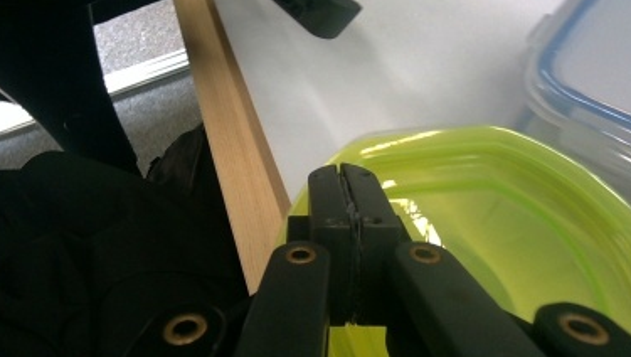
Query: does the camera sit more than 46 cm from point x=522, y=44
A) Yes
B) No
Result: B)
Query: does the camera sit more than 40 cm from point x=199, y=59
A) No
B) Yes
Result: A)
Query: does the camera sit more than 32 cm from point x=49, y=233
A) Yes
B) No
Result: B)
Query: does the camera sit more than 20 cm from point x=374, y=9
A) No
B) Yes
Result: B)
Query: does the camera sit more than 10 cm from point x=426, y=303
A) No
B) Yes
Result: A)
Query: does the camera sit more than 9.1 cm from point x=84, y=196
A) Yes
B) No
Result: A)
